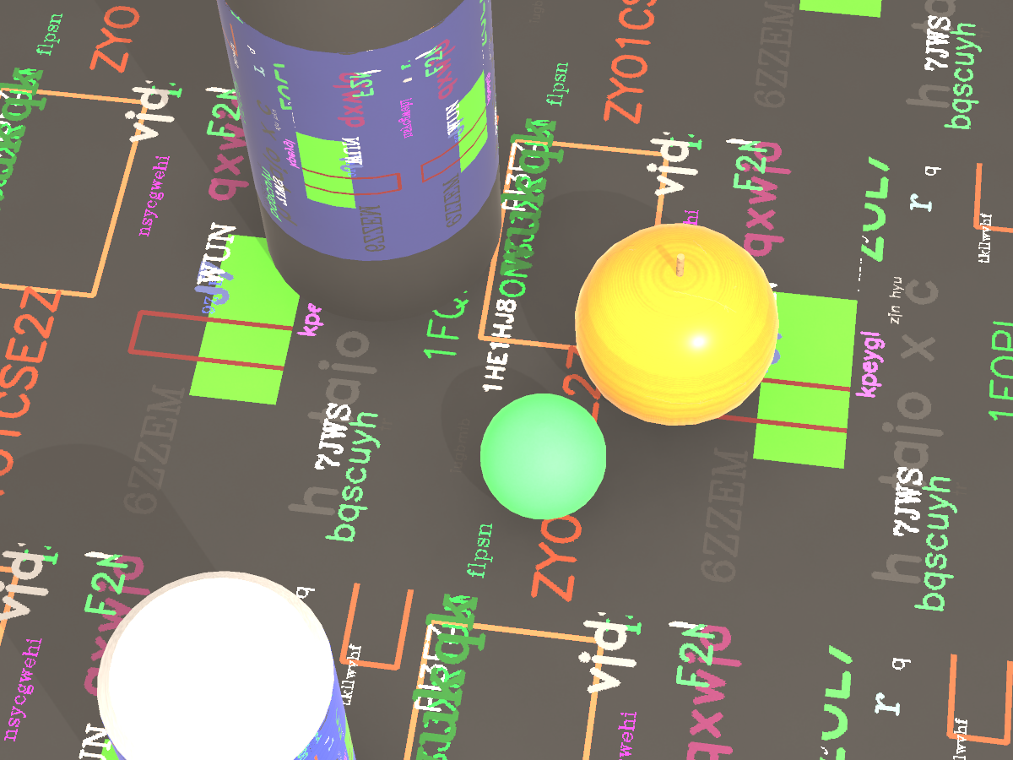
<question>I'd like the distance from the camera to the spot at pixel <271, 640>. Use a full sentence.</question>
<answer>From the viewpoint of this photo, the spot at pixel <271, 640> is 25.8 in away.</answer>
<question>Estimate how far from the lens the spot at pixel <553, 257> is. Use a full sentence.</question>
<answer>The spot at pixel <553, 257> has a depth from the camera of 33.9 in.</answer>
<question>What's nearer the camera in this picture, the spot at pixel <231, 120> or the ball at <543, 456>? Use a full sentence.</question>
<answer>Looking at the spot at pixel <231, 120> and the ball at <543, 456>, the camera sits closer to the ball at <543, 456>.</answer>
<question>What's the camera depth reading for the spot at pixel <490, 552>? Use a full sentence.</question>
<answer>The spot at pixel <490, 552> is at a depth of 31.6 in.</answer>
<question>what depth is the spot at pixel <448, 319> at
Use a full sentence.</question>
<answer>Along the camera's viewing axis, the spot at pixel <448, 319> is 33.5 in out.</answer>
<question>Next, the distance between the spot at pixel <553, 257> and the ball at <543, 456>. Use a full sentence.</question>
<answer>A straight line from the spot at pixel <553, 257> to the ball at <543, 456> would be 4.4 in long.</answer>
